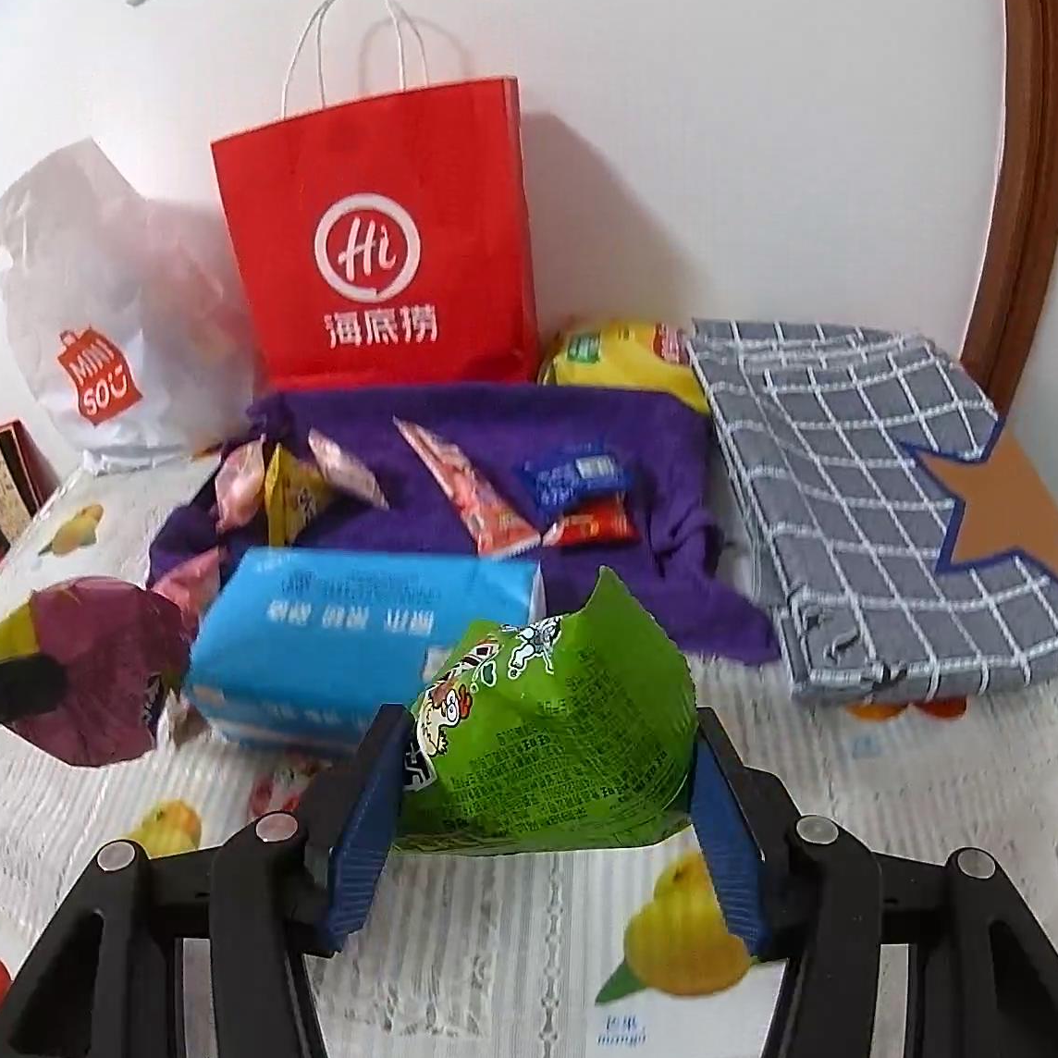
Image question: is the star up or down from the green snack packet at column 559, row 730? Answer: up
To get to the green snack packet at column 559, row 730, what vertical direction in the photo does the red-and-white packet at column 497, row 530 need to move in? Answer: down
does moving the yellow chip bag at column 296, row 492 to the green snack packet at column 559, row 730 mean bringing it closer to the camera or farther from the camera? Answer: closer
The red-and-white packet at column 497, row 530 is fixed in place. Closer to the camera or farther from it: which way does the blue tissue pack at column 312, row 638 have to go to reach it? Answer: farther
